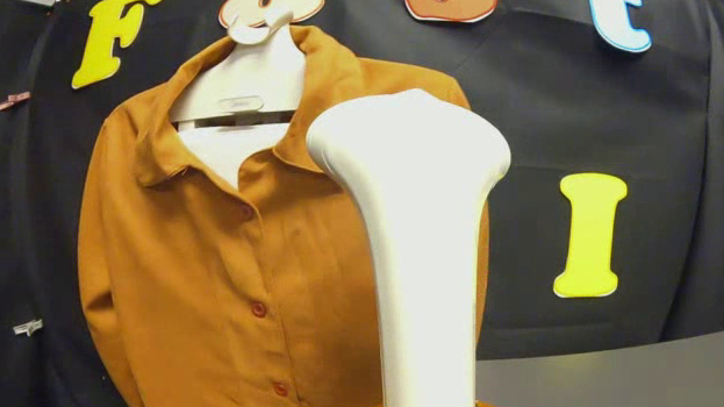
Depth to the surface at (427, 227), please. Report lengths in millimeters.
115mm or so.
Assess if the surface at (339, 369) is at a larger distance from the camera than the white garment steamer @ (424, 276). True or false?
True
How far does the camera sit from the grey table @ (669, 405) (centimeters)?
I'd say 24.6cm.
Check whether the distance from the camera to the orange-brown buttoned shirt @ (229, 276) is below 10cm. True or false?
False
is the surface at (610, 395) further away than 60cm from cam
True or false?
False
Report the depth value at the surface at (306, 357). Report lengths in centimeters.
Around 31.3cm.
